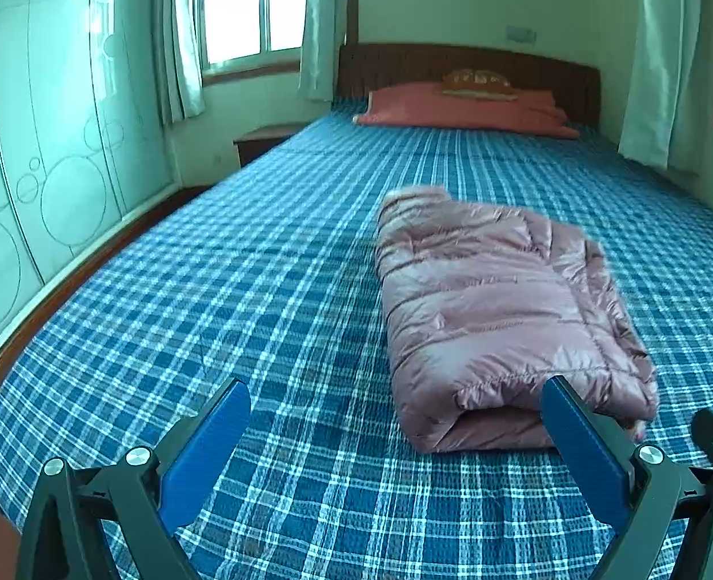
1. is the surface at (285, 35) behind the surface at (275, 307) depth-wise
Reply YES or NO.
YES
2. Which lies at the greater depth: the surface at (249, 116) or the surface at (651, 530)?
Probably the surface at (249, 116).
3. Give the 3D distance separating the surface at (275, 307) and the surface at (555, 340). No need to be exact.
That's roughly 32 cm.
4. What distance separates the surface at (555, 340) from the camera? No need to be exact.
24 cm or so.
